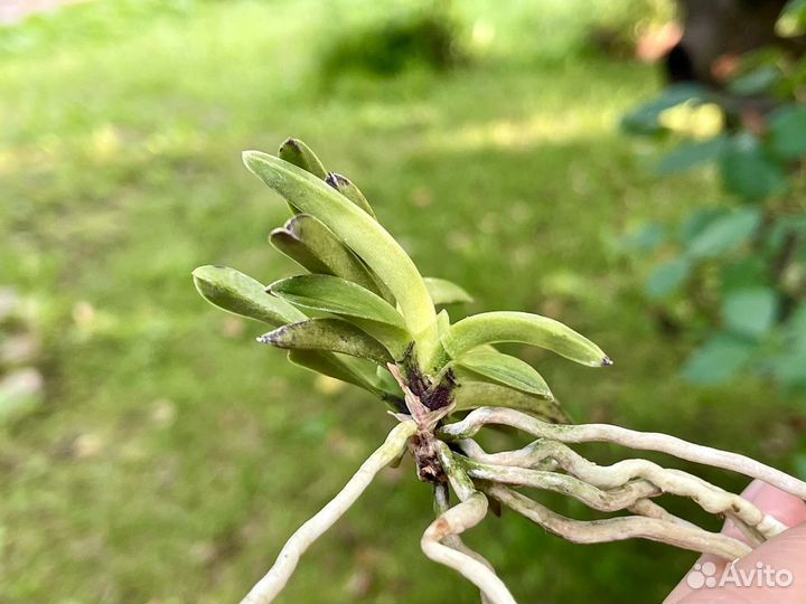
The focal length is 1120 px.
Query: Less than 10 inches from the camera: is that where the green leaf at pixel (358, 243) is? (yes/no)
Result: Yes.
Query: From the camera, how far is the white root at pixel (656, 478)?
Result: 6.8 inches.
Query: What's the as-the-crow-flies distance from the green leaves of bush at pixel (382, 303) to the white root at pixel (656, 478)?
Result: 2.0 inches.
Query: Please report the distance between the lens and the green leaves of bush at pixel (382, 303).
Result: 6.8 inches.
Query: What depth does the camera see the spot at (420, 331) at?
Result: 7.0 inches.
Query: What is the distance between the camera and the spot at (468, 460)?
Result: 6.9 inches.
